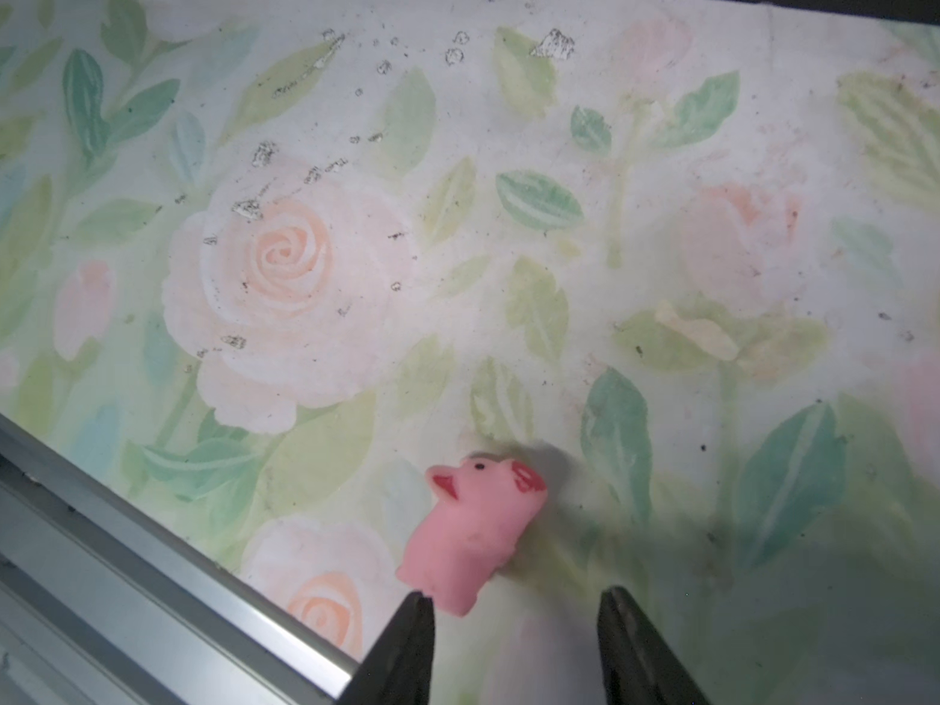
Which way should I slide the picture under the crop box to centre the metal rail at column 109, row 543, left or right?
right
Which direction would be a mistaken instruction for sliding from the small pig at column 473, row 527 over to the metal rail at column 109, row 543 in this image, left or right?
right
